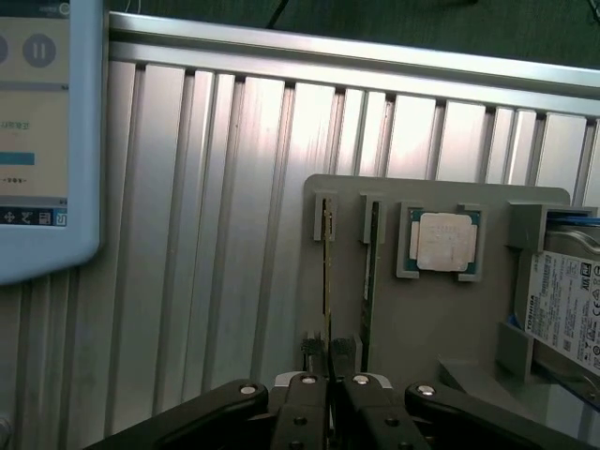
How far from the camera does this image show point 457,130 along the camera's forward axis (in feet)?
0.948

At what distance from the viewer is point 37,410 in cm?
31.0

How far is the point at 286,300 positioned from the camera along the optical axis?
0.297 meters

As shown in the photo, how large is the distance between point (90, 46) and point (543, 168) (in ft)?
1.158

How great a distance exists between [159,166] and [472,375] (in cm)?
29.0

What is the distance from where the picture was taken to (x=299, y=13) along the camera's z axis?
1.090 metres

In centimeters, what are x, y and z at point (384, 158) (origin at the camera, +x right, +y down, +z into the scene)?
(6.8, -5.6, 29.2)

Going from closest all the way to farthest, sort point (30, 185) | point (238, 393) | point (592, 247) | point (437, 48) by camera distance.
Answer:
point (238, 393) < point (592, 247) < point (30, 185) < point (437, 48)

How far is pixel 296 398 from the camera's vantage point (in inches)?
3.74

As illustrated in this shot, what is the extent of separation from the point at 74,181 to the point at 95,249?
2.02 inches

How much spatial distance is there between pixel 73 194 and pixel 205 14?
3.470ft

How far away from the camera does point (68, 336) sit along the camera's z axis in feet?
1.000

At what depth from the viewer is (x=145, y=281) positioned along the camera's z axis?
11.81 inches

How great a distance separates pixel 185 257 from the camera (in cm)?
29.9

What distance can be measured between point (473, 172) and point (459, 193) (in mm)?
22

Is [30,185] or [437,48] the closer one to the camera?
[30,185]

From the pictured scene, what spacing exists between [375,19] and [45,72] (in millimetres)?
1047

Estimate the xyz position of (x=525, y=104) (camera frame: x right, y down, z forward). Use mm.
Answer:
(178, -98, 287)

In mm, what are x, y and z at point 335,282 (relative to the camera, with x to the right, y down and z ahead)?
(28, 42, 290)

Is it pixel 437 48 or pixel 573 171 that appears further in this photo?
pixel 437 48

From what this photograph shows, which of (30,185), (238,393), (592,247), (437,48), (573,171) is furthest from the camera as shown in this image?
(437,48)

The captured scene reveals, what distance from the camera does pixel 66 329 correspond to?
0.304 metres

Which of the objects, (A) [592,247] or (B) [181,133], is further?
(B) [181,133]
